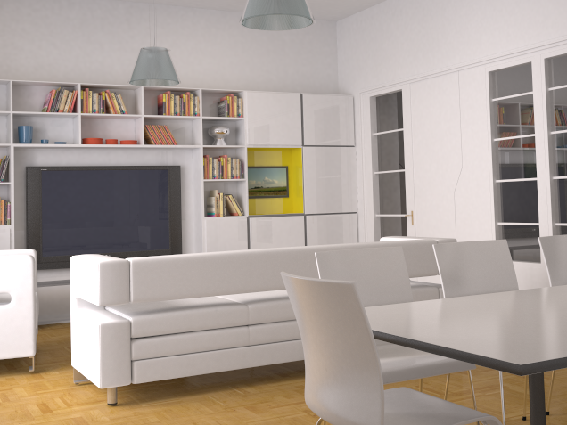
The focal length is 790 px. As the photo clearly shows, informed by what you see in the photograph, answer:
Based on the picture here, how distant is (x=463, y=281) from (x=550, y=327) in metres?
1.35

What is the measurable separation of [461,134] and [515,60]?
1.05 m

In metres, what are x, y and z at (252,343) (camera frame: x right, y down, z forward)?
(-0.19, 0.83, 5.11)

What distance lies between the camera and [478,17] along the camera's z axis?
765 centimetres

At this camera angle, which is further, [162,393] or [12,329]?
[12,329]

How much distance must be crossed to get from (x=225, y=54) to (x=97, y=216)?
246 centimetres

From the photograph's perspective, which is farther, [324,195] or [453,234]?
[324,195]

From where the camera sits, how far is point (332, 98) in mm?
9714

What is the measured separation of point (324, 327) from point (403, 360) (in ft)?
3.34

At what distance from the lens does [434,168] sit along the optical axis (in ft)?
27.6

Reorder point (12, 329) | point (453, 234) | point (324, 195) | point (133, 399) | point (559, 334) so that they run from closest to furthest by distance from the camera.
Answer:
point (559, 334) → point (133, 399) → point (12, 329) → point (453, 234) → point (324, 195)

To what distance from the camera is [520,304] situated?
3.13 metres

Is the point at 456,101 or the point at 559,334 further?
the point at 456,101

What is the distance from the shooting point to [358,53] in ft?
31.9

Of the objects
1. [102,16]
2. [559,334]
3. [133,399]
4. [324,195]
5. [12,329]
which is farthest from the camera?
[324,195]

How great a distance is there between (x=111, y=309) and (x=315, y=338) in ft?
9.51

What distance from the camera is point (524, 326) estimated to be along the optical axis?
2.60 metres

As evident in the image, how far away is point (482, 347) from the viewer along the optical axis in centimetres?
227

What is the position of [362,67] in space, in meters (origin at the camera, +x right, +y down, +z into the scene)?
(0.98, -1.80, 9.65)

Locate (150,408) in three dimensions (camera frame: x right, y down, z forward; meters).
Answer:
(-0.76, 1.12, 4.70)

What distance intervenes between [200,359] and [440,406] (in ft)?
8.47

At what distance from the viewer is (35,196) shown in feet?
27.6

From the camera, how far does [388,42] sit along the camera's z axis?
29.9 feet
